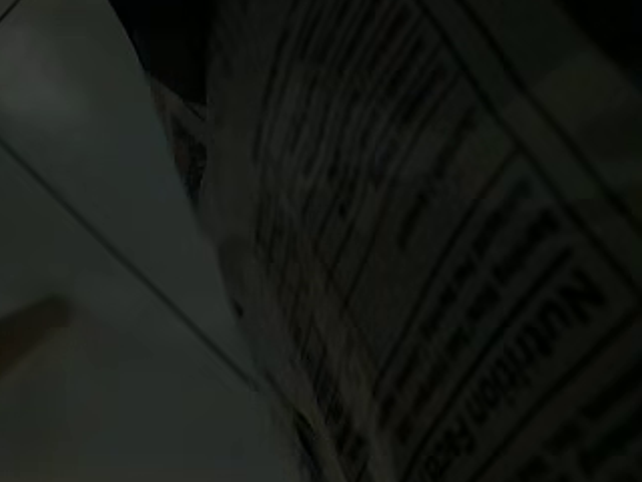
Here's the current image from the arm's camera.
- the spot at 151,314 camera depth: 0.783 m.
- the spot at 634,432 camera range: 0.070 m.
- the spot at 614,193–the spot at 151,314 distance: 0.745 m.
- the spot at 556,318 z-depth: 0.072 m.
